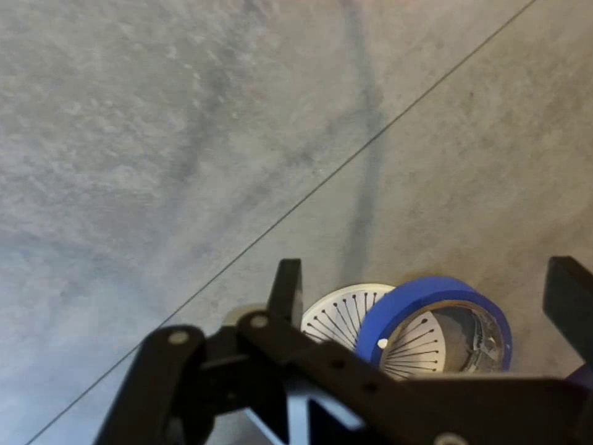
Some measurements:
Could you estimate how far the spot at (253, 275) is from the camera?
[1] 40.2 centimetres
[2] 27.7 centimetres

2

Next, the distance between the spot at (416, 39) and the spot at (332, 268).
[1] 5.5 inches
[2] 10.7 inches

1

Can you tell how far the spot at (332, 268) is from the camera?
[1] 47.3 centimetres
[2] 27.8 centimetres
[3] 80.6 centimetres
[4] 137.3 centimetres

2

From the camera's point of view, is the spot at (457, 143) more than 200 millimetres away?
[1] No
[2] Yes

2

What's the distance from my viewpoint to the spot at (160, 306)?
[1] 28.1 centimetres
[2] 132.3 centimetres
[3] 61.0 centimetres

1

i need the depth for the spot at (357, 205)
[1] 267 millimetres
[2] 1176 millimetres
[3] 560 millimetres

1

